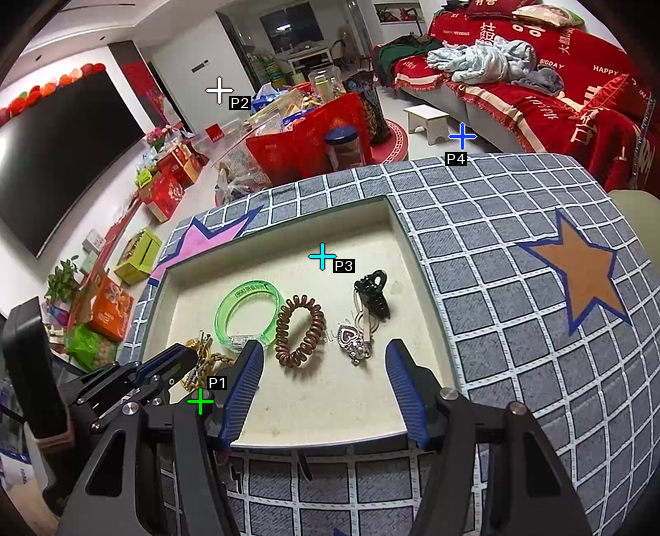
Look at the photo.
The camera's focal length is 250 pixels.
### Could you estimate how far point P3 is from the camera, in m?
Somewhere near 0.26 m.

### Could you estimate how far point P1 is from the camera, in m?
Estimated at 0.07 m.

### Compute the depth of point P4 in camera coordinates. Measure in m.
Roughly 1.28 m.

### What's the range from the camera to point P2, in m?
The depth is 3.21 m.

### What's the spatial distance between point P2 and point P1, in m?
roughly 4.94 m

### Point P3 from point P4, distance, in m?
1.66 m or so.

